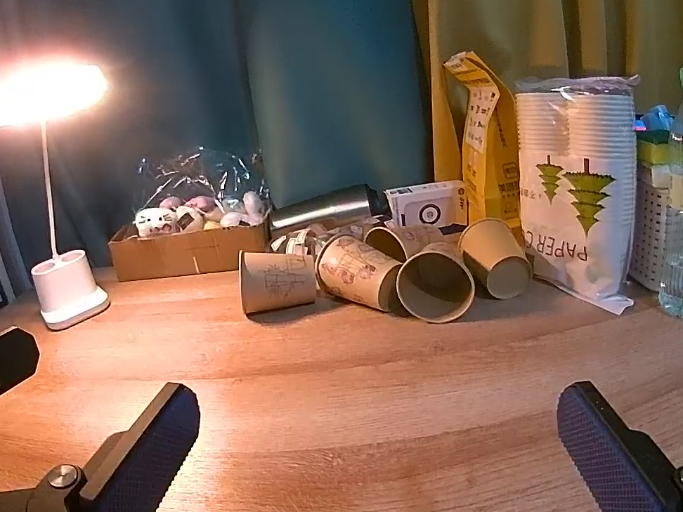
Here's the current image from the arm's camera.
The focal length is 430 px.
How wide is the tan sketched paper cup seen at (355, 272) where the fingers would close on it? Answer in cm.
6.1 cm
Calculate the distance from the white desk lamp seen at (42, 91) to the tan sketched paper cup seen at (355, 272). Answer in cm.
44.0 cm
